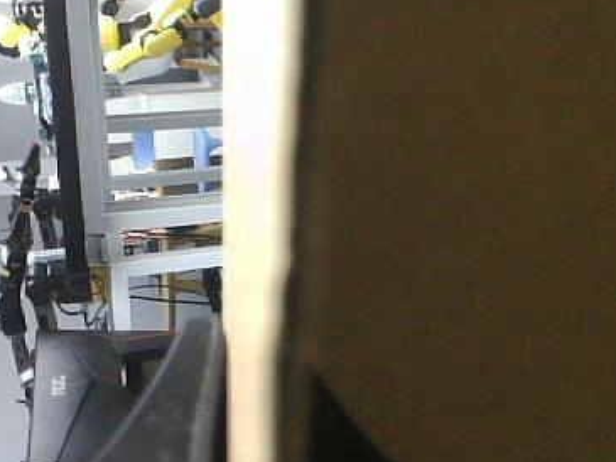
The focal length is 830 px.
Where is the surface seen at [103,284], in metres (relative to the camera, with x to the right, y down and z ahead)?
(-0.531, 0.140, 2.155)

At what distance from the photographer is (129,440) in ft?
0.277

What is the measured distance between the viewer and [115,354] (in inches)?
67.34

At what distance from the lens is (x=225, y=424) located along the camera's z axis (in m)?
0.098

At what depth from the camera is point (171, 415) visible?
0.089 metres

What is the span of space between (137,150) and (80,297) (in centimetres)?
314.0

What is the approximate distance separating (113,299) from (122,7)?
7.102ft

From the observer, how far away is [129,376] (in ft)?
5.381

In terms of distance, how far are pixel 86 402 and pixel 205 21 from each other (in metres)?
2.267

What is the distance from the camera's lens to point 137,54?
11.499 ft

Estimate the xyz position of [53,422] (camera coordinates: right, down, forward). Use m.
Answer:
(-0.458, 0.344, 1.505)

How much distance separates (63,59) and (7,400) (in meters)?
2.879

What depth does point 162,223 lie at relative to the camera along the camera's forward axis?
7.049 feet

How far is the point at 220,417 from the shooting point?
0.313 feet

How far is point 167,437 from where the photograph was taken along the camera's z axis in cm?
8.5

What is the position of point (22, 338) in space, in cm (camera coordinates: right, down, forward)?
(-76.1, 28.8, 220.9)
